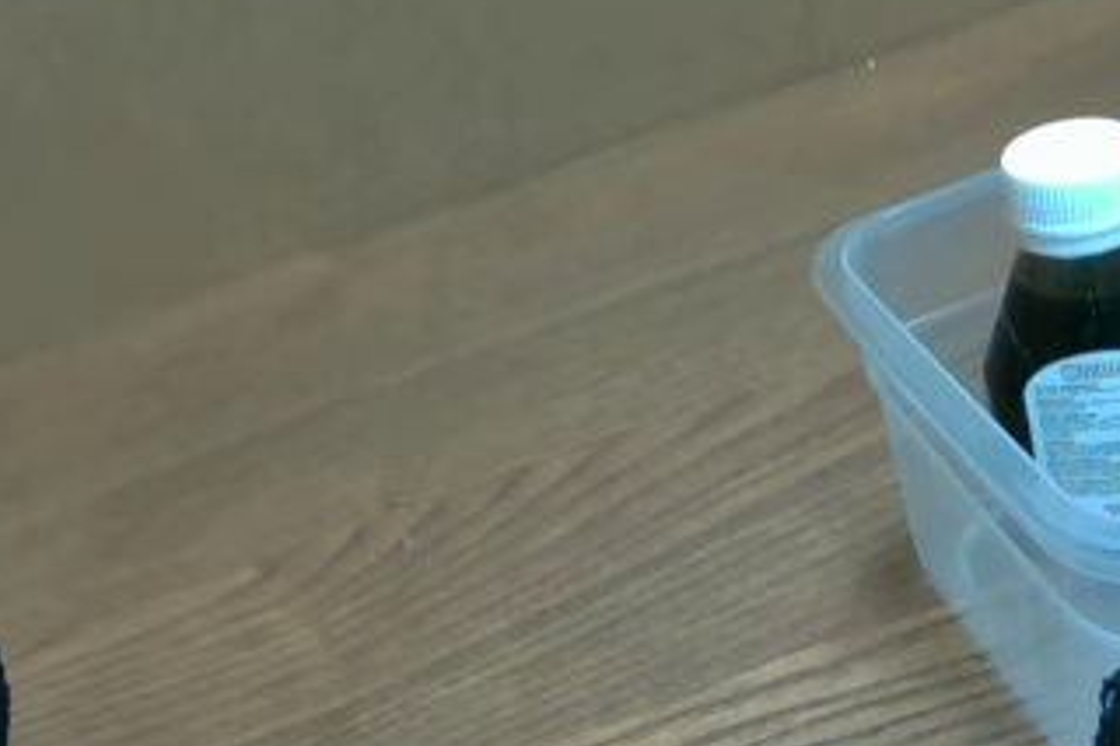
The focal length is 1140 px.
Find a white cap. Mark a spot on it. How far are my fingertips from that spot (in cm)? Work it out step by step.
Where the fingertips would meet: pixel (536, 707), depth: about 9.5 cm
White cap: pixel (1076, 166), depth: about 25.0 cm
Ahead = object depth - fingertip depth = 25.0 - 9.5 = 15.5 cm
Right of the fingertips: about 11.8 cm
Down from the fingertips: about -6.4 cm
Total distance = sqrt(ahead^2 + right^2 + down^2) = sqrt(15.5^2 + 11.8^2 + (-6.4)^2) = 20.5 cm
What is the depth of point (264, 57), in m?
0.56
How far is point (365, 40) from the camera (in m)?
0.57
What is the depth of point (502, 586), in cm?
35.6
